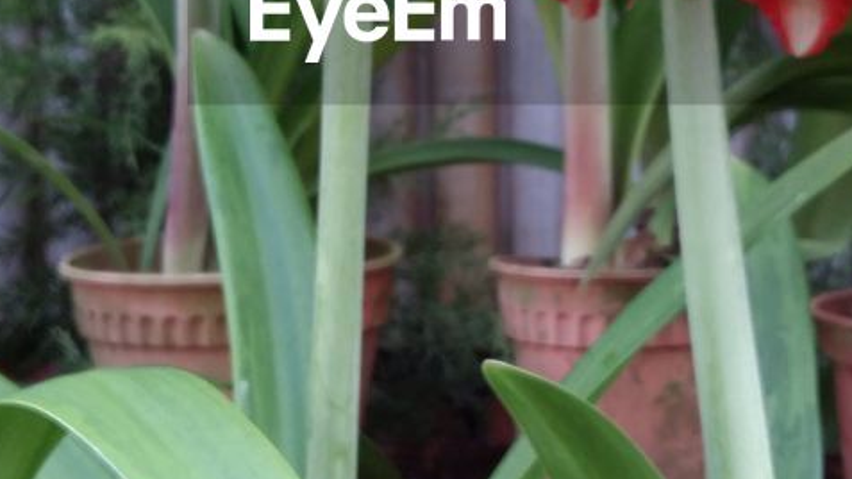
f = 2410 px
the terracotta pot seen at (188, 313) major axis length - 158 mm
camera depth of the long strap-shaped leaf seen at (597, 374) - 941 mm
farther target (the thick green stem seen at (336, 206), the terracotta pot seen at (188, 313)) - the terracotta pot
